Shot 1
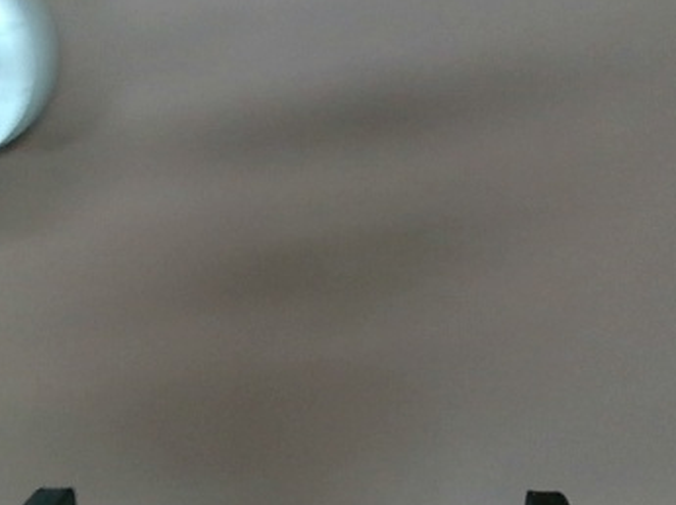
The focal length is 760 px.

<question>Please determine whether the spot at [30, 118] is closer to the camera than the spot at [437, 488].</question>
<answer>Yes</answer>
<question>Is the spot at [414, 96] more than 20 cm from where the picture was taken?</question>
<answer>Yes</answer>
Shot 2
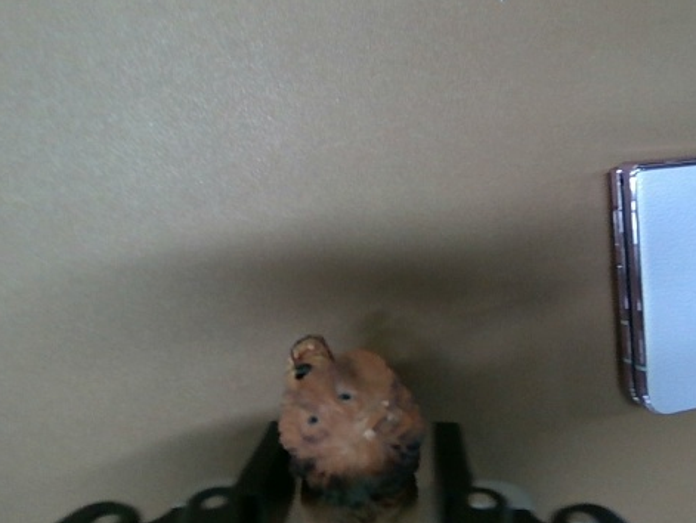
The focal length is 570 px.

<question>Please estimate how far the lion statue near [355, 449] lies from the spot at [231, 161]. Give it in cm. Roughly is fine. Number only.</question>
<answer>10</answer>
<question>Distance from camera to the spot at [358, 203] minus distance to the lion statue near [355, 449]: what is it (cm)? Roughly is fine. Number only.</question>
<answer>5</answer>
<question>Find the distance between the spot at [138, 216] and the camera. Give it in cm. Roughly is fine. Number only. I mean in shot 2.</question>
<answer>18</answer>
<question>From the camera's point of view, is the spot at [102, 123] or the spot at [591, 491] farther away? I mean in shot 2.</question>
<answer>spot at [591, 491]</answer>
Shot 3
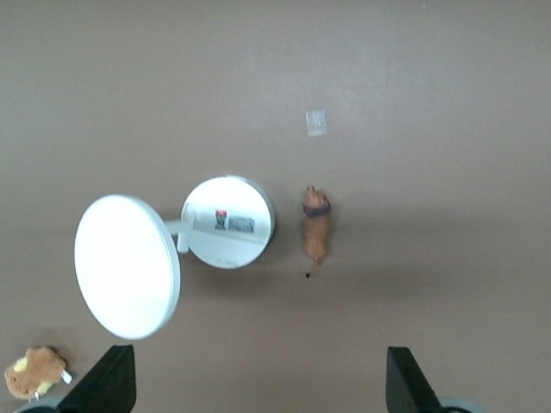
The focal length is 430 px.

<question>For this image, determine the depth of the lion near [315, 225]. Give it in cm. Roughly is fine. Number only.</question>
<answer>51</answer>
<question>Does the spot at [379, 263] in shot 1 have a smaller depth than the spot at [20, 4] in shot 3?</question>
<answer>Yes</answer>
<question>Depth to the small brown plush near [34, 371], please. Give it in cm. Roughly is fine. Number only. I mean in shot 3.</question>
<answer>62</answer>
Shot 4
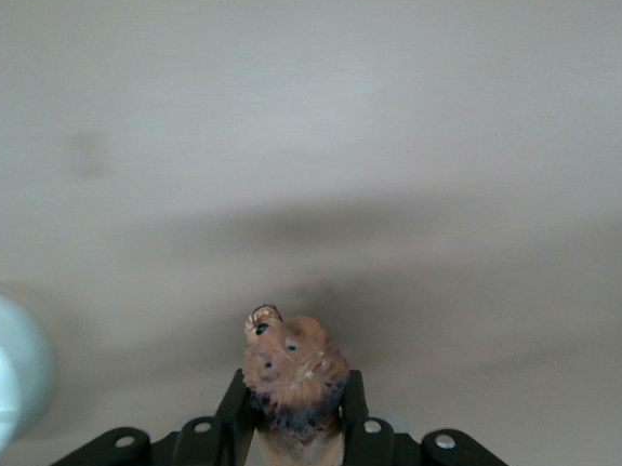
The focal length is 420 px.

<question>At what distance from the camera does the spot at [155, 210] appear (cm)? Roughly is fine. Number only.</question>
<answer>28</answer>
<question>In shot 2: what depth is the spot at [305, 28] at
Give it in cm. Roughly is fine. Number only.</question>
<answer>18</answer>
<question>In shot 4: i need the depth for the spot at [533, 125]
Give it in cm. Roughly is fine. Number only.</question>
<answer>27</answer>
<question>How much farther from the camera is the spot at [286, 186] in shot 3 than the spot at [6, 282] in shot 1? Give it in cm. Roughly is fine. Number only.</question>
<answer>10</answer>
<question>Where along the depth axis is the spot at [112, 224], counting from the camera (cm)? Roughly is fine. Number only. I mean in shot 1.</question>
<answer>45</answer>
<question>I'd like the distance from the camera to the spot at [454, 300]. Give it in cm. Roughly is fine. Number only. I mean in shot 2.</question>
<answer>19</answer>
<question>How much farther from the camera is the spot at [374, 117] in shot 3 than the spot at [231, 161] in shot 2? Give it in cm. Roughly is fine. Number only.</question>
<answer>36</answer>
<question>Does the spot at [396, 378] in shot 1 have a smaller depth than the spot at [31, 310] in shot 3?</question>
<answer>Yes</answer>
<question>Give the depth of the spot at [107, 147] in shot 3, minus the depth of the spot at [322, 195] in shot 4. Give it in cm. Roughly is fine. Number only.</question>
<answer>31</answer>
